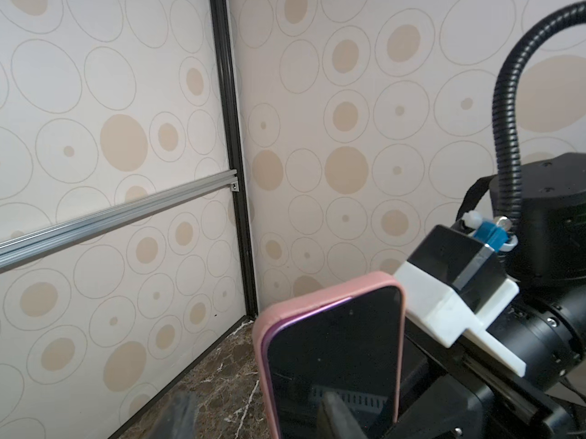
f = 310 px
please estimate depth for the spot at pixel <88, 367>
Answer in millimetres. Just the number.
567
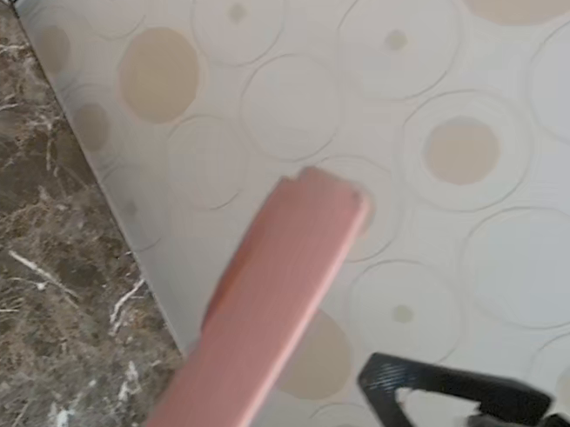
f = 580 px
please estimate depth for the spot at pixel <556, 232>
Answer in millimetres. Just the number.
620
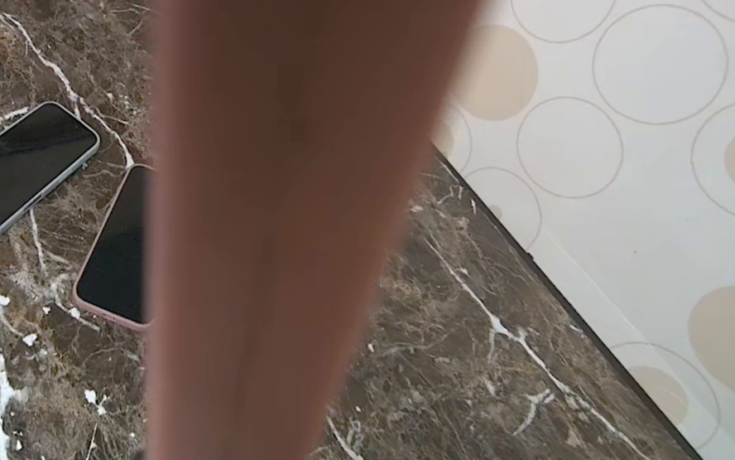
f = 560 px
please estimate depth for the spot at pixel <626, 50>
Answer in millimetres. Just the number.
620
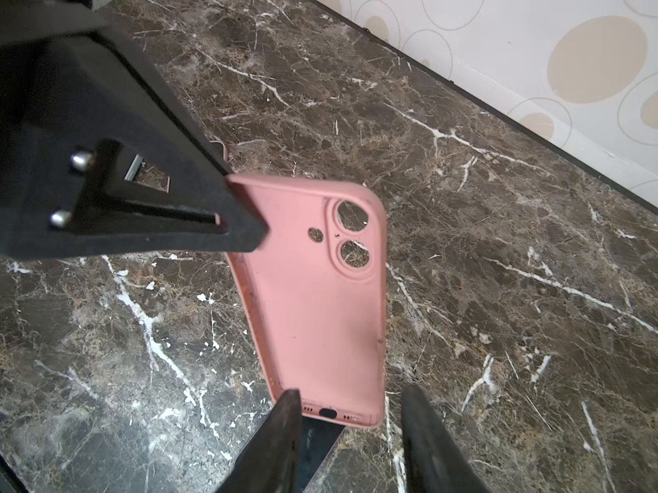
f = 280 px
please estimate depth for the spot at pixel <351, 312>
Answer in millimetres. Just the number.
137
